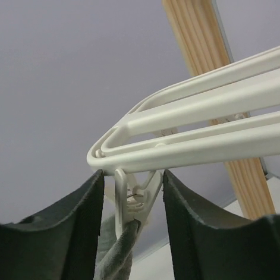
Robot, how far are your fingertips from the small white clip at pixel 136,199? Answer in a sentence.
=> The distance separating the small white clip at pixel 136,199 from the fingertips is 1.5 cm.
